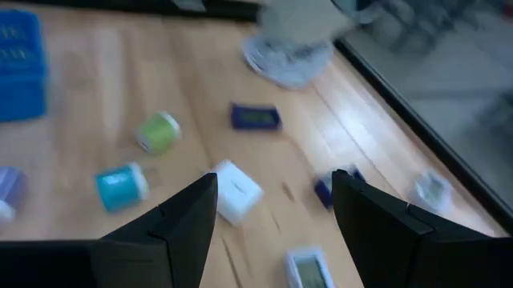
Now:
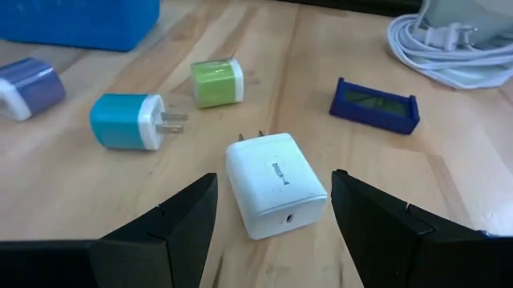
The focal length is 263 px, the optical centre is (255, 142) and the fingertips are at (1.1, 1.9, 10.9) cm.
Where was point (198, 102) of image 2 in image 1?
[152, 151]
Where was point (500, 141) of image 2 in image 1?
[317, 120]
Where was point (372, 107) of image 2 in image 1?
[257, 120]
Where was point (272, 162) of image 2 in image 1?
[234, 184]
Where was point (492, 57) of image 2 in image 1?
[304, 65]
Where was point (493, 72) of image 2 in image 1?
[305, 75]
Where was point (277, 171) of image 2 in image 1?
[238, 188]
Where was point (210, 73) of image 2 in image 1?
[158, 130]
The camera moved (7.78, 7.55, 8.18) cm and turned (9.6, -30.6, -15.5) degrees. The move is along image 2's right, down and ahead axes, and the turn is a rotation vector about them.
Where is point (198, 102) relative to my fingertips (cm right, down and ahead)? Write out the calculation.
Same point in image 1: (152, 151)
Lens distortion: small
Without the rotation = (152, 151) rotated by (-9.6, 30.6, 15.5) degrees = (291, 186)
Parallax in x = 291 - 198 = 93 px
Pixels from centre = 291 - 255 = 36 px
Depth = (focal length · move right - pixels from centre · move ahead) / parallax = (263 · 7.78 - 36 · 8.18) / 93 = (2046.14 - 294.48) / 93 = 1751.66 / 93 = 18.8 cm
Right of the camera = (x - centre x) · depth / focal length = (198 - 255) · 18.8 / 263 = -4.1 cm
Down from the camera = (y - centre y) · depth / focal length = (102 - 142) · 18.8 / 263 = -2.9 cm
Offset = (right, down, depth) - fingertips = (-4.1, -2.9, 18.8) - (1.1, 1.9, 10.9) = (-5.2, -4.8, 7.9) cm
If I closed now, would that point be between the fingertips? no
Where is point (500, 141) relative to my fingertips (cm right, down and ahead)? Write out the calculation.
Same point in image 1: (317, 120)
Lens distortion: small
Without the rotation = (317, 120) rotated by (-9.6, 30.6, 15.5) degrees = (506, 213)
Parallax in y = 213 - 141 = 72 px
Pixels from centre = 213 - 142 = 71 px
Depth = (focal length · move down - pixels from centre · move ahead) / parallax = (263 · 7.55 - 71 · 8.18) / 72 = (1985.65 - 580.78) / 72 = 1404.87 / 72 = 19.5 cm
Right of the camera ≈ 18.5 cm
Down from the camera ≈ -0.1 cm
Offset = (right, down, depth) - fingertips = (18.5, -0.1, 19.5) - (1.1, 1.9, 10.9) = (17.4, -2.0, 8.6) cm
If I closed now, would that point be between the fingertips? no
